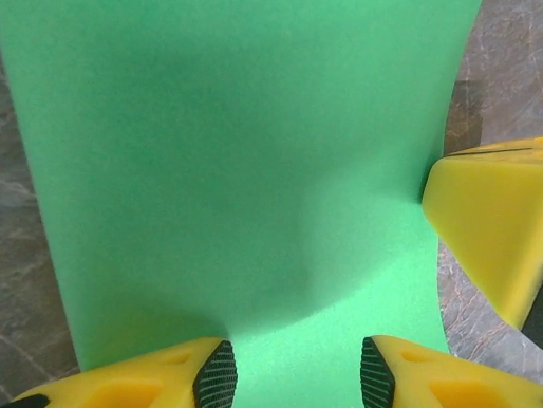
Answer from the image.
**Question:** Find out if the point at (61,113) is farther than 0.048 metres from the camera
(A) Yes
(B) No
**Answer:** (A) Yes

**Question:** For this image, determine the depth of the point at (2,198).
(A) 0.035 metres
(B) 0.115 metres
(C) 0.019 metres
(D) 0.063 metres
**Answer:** (D) 0.063 metres

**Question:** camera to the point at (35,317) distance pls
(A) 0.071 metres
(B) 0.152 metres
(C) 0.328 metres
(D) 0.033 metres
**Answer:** (A) 0.071 metres

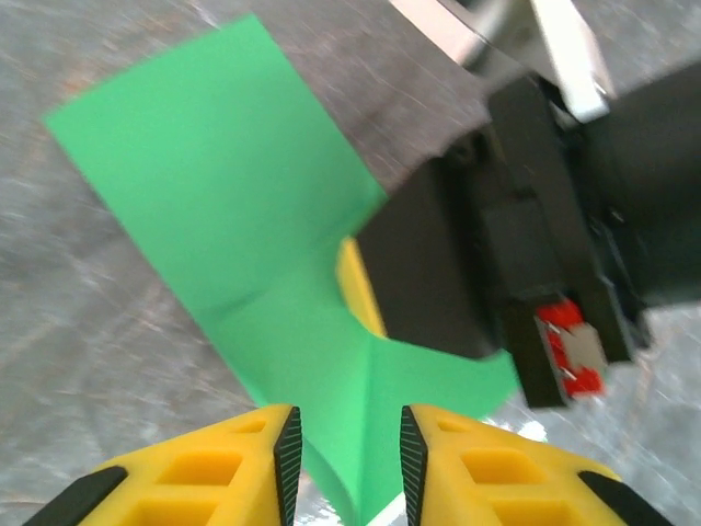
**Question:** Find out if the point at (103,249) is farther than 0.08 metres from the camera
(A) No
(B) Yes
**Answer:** (B) Yes

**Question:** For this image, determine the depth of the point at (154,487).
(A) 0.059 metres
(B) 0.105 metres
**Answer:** (A) 0.059 metres

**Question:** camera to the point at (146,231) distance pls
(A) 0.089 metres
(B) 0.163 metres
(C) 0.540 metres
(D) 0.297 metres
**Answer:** (B) 0.163 metres

